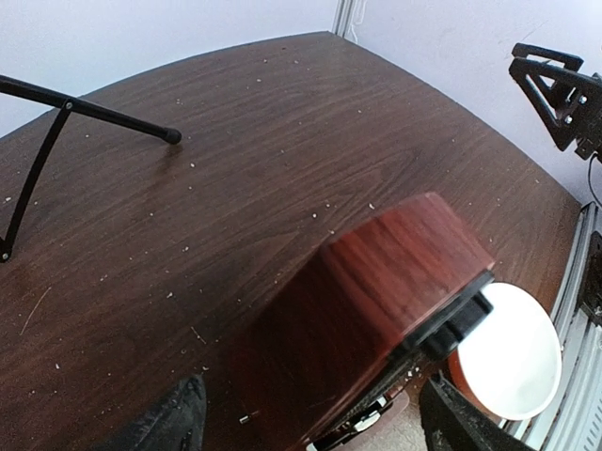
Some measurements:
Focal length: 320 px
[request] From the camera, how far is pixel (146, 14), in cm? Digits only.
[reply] 39.0
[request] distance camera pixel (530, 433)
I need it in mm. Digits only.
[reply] 209
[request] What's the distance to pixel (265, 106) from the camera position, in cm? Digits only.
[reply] 42.7
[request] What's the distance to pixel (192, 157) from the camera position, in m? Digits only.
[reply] 0.345
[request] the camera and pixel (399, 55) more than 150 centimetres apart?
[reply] no
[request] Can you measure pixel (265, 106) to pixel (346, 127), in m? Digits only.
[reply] 0.120
